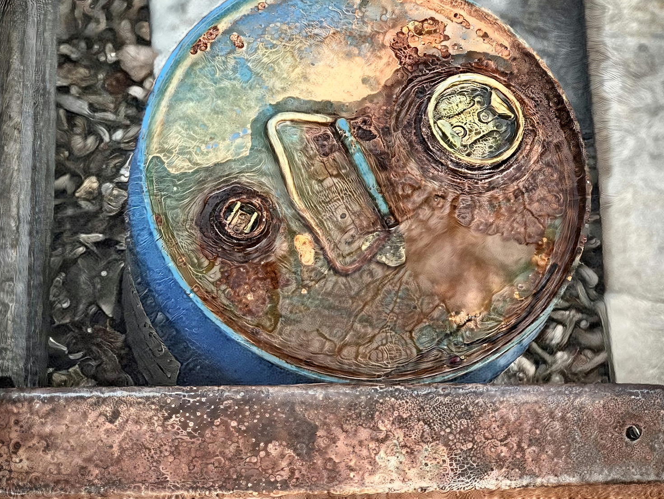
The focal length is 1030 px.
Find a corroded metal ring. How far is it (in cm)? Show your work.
Position in the image: (476, 118)
Edges: (436, 88), (516, 149)
Size in the image = sqrt((516 - 436)**2 + (149 - 88)**2) = 101 px
Real size ~ 6.6 cm
Depth = focal length * real size / size in the image = 1030 * 6.6 / 101 = 67.3 cm
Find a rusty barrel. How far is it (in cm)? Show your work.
Position in the image: (352, 187)
Edges: (129, 214), (583, 160)
Size in the image = sqrt((583 - 129)**2 + (214 - 160)**2) = 457 px
Real size ~ 29.9 cm
Depth = focal length * real size / size in the image = 1030 * 29.9 / 457 = 67.4 cm
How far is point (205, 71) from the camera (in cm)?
66.9
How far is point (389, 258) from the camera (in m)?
0.669
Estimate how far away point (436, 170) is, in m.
0.673
